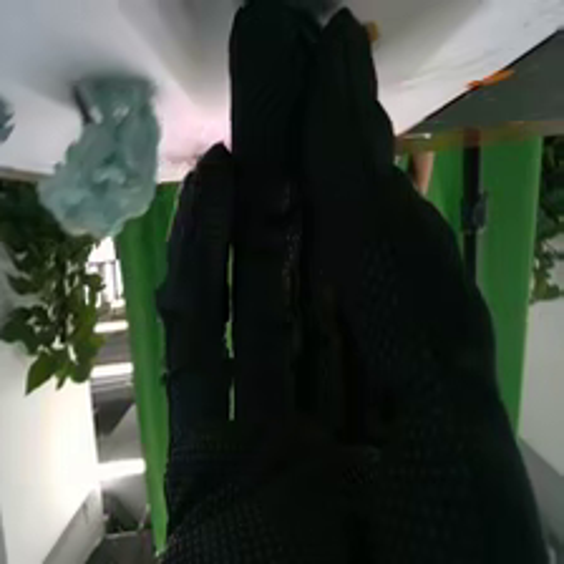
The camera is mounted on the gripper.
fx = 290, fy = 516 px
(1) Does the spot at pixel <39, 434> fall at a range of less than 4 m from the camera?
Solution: Yes.
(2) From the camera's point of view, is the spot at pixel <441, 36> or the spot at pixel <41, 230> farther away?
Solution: The spot at pixel <41, 230>.
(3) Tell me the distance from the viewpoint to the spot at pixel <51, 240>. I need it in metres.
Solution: 2.33 m.
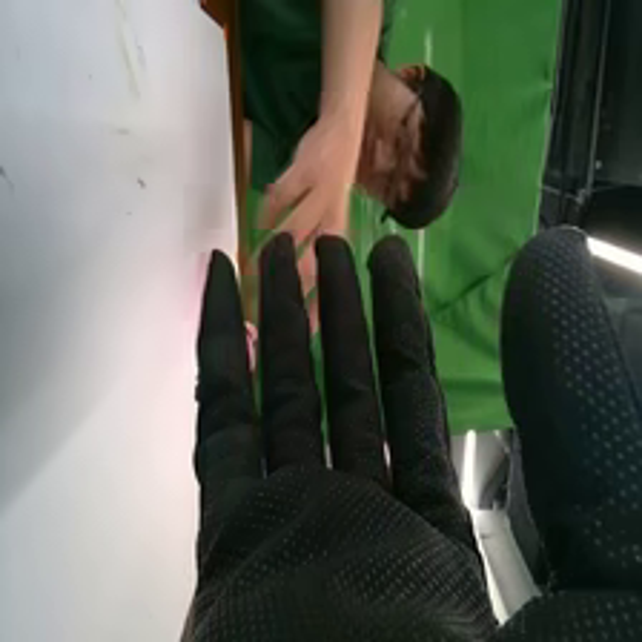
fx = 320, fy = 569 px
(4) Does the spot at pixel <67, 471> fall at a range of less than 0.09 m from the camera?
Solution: No.
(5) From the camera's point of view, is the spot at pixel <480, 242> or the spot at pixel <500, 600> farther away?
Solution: The spot at pixel <500, 600>.
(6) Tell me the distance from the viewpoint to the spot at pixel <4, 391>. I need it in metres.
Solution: 0.13 m.
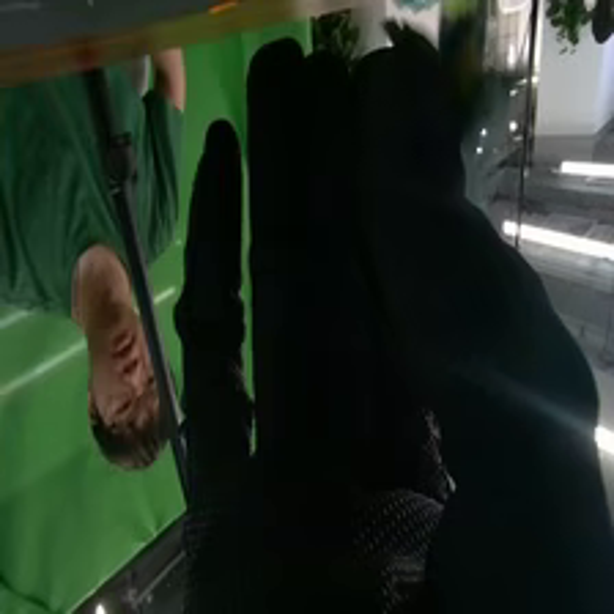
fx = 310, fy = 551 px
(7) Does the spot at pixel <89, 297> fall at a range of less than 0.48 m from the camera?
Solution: No.
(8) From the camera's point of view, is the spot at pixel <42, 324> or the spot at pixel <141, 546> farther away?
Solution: The spot at pixel <141, 546>.
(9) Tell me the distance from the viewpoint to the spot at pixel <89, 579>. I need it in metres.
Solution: 1.23 m.
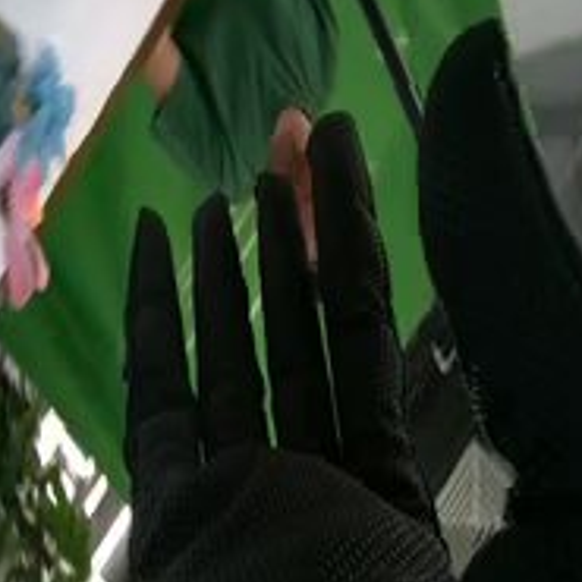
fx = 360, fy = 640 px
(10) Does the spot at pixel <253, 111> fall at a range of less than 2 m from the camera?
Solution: Yes.
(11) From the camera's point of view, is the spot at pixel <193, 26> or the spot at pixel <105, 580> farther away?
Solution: The spot at pixel <105, 580>.
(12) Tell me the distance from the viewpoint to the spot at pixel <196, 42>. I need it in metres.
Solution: 0.81 m.
